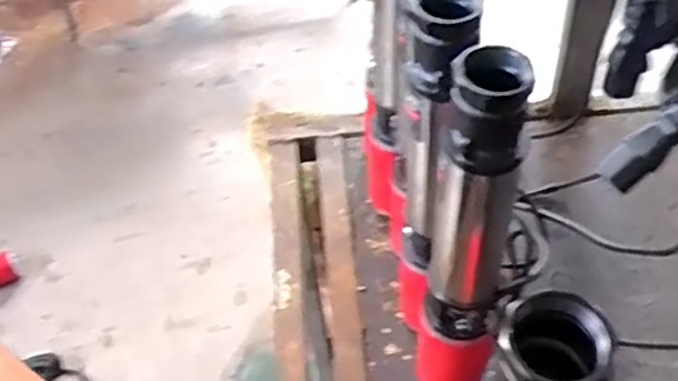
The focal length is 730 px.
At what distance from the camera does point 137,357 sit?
1698 millimetres

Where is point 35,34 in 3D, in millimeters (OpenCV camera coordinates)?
(-997, -513, 2441)

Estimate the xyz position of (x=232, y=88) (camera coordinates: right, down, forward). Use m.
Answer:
(-0.332, -0.317, 2.279)

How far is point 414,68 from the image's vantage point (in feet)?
1.929

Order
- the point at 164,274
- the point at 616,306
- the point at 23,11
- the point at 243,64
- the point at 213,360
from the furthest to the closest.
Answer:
the point at 23,11, the point at 243,64, the point at 164,274, the point at 213,360, the point at 616,306

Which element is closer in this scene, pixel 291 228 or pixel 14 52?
pixel 291 228

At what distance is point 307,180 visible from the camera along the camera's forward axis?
1.219 m

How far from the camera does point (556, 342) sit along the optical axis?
0.391 meters

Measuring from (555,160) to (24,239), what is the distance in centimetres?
148.4

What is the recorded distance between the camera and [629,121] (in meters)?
1.040

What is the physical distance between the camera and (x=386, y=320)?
862 mm

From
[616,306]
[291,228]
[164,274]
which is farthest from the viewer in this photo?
[164,274]

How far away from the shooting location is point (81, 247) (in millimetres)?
1953

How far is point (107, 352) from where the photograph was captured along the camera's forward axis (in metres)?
1.707

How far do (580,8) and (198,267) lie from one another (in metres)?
1.233

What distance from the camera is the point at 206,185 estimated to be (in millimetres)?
1997

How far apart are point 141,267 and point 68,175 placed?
34.3 cm

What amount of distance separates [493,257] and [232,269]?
4.185ft

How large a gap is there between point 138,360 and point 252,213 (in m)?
0.458

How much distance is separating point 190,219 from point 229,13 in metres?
0.870

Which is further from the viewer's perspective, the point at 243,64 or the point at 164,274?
the point at 243,64

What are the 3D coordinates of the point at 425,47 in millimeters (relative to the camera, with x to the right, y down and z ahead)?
(67, -110, 559)

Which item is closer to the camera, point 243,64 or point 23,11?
point 243,64
